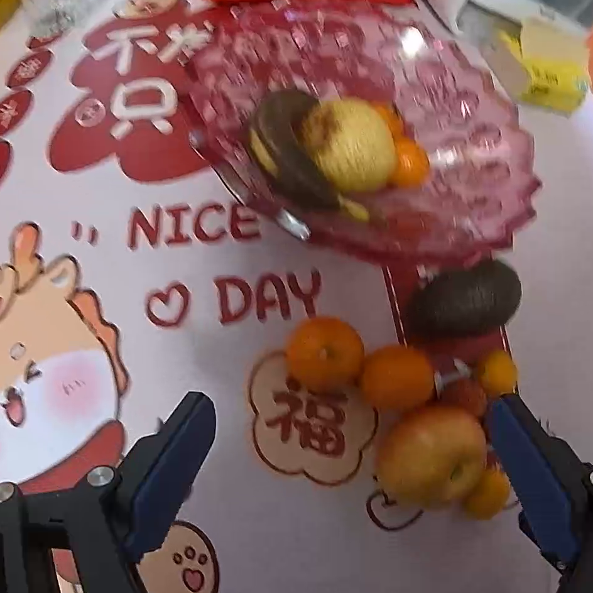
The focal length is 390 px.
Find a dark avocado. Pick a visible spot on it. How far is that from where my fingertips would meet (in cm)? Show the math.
Where the fingertips would meet: at (346, 395), depth ≈ 13.1 cm
Dark avocado: at (463, 299), depth ≈ 23.7 cm
Ahead = object depth - fingertip depth = 23.7 - 13.1 = 10.6 cm
Right of the fingertips ≈ 7.4 cm
Down from the fingertips ≈ -3.2 cm
Distance = √(ahead² + right² + down²) = √(10.6² + 7.4² + (-3.2)²) = 13.3 cm
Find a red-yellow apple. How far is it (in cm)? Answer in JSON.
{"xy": [432, 463], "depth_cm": 18.2}
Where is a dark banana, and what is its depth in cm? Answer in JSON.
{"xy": [288, 158], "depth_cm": 21.7}
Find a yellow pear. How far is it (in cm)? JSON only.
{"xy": [350, 152], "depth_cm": 22.7}
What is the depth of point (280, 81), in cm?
29.0
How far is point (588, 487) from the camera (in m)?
0.065
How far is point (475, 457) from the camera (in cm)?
19.4
